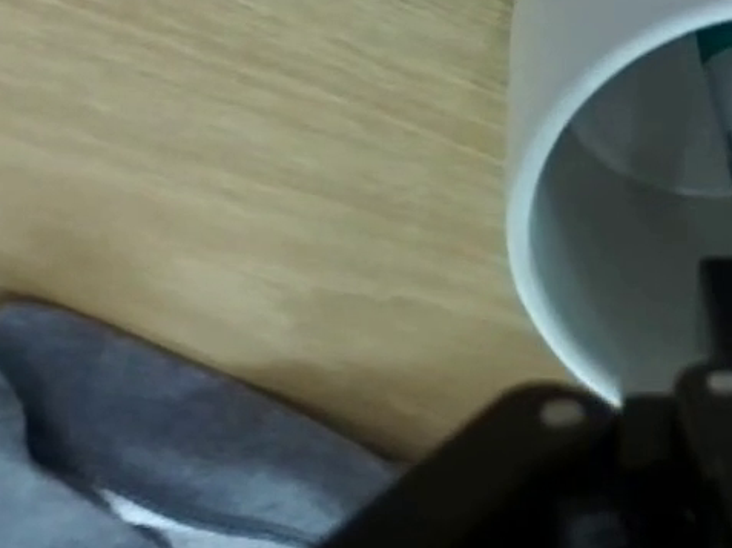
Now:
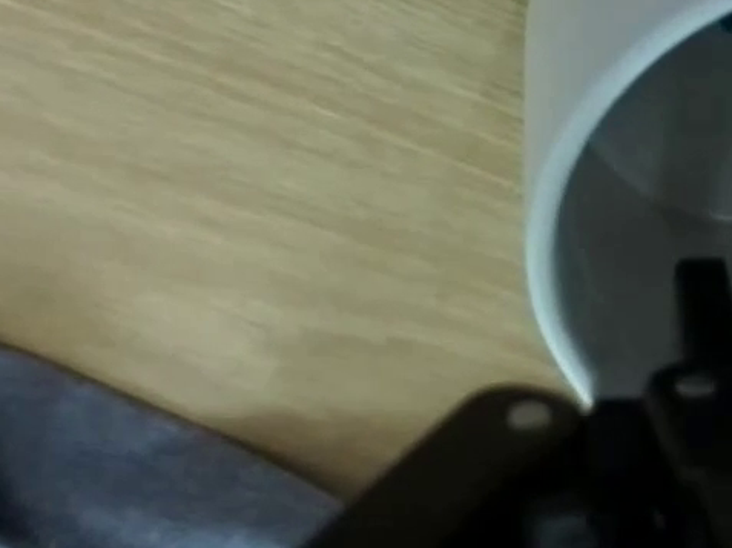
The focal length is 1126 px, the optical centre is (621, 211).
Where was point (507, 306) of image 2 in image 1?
[496, 269]
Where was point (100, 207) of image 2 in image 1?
[136, 182]
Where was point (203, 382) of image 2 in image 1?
[228, 336]
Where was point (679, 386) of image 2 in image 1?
on the gripper
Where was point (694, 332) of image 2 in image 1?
on the gripper
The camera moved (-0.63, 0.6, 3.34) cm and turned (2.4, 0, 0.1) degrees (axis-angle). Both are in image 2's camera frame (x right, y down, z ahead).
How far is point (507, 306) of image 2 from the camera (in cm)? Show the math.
Same point in image 1: (496, 269)
Lens distortion: small
Corrected for the turn = (496, 269) rotated by (-2.4, 0, -0.1) degrees = (496, 317)
Disparity in x = 496 - 507 = -11 px
Pixels from centre = 496 - 621 = -125 px
Depth = (focal length * move right - pixels from centre * move ahead) / disparity = (1126 * (-0.63) - (-125) * 3.34) / (-11) = (-709.38 - (-417.5)) / (-11) = -291.88 / (-11) = 26.5 cm
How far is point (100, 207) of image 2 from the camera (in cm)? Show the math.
Same point in image 1: (136, 182)
Lens distortion: small
Corrected for the turn = (136, 182) rotated by (-2.4, 0, -0.1) degrees = (136, 230)
Disparity in x = 136 - 100 = 36 px
Pixels from centre = 136 - 621 = -485 px
Depth = (focal length * move right - pixels from centre * move ahead) / disparity = (1126 * (-0.63) - (-485) * 3.34) / 36 = (-709.38 - (-1619.9)) / 36 = 910.52 / 36 = 25.3 cm
